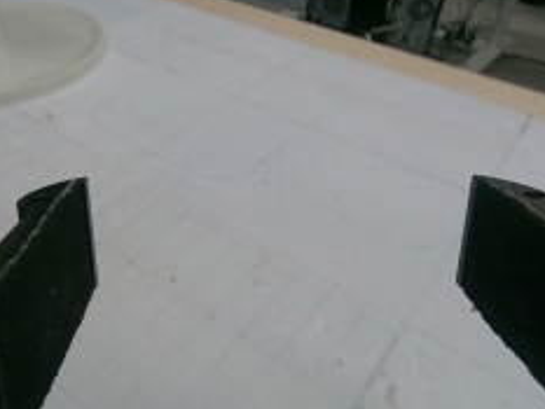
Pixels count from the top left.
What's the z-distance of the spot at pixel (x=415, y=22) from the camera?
68.3in
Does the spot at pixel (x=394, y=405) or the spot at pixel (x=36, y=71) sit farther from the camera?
The spot at pixel (x=36, y=71)
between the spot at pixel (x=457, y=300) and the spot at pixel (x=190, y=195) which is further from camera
The spot at pixel (x=190, y=195)
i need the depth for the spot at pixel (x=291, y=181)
13.3in
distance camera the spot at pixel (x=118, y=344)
9.3in
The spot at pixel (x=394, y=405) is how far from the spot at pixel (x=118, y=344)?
5.0in
